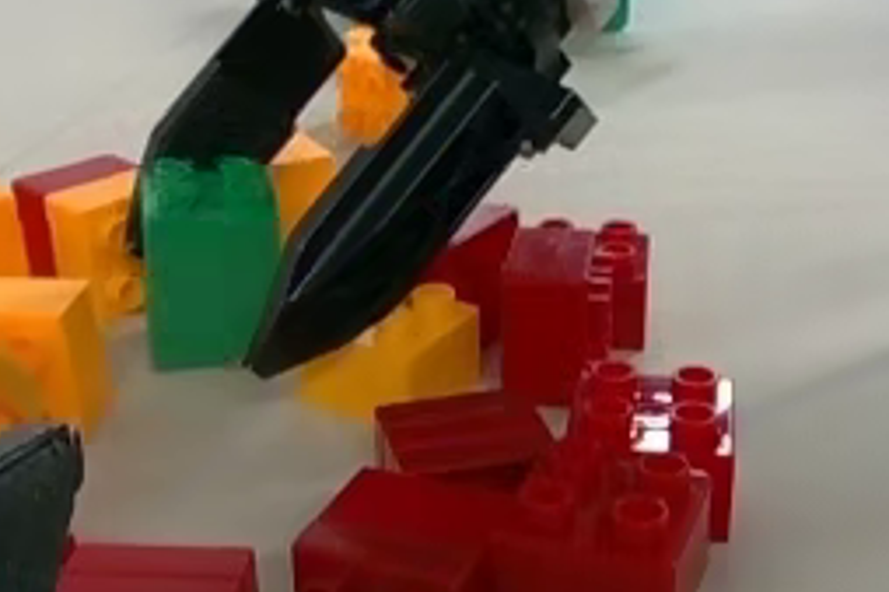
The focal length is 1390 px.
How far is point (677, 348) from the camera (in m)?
0.34
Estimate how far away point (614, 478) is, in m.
0.24
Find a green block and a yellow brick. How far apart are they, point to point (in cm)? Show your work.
Green block: at (211, 215), depth ≈ 31.2 cm
Yellow brick: at (421, 355), depth ≈ 29.5 cm
Offset across the image ≈ 5.7 cm
Depth offset = 31.2 - 29.5 = 1.7 cm
Distance = sqrt(offset across the image^2 + depth offset^2) = sqrt(5.7^2 + 1.7^2) = 5.9 cm
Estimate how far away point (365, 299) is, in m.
0.28
